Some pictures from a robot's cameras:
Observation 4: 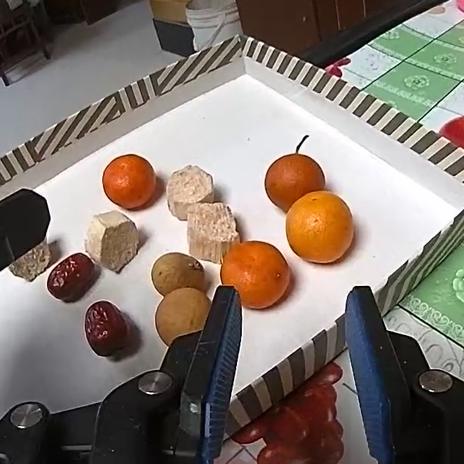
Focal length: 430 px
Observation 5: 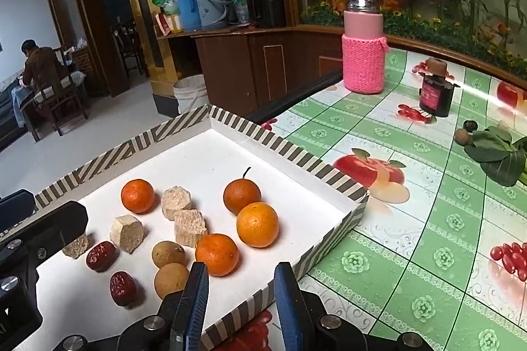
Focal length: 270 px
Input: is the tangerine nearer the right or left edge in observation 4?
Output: left
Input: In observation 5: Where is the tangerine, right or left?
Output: left
